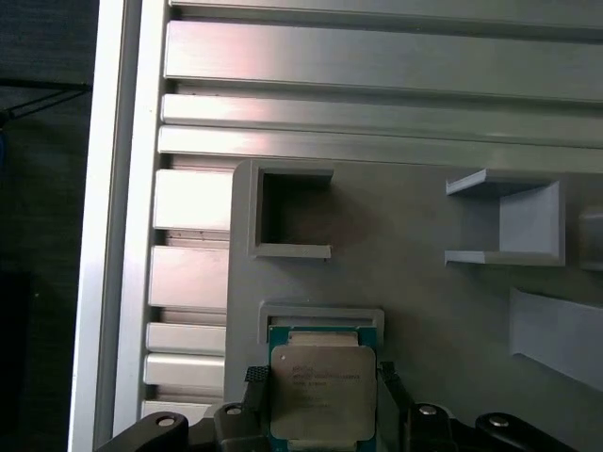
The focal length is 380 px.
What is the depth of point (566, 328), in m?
0.15
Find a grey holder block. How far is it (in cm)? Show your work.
Pixel: (526, 223)
Edge pixels: (504, 264), (507, 171)
Size in pixels = sqrt((507 - 504)^2 + (264 - 171)^2) = 93 px
Actual size ≈ 3.7 cm
Depth = focal length * actual size / size in pixels = 380 * 3.7 / 93 = 15.1 cm
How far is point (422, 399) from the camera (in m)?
0.18
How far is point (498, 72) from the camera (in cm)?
19.6
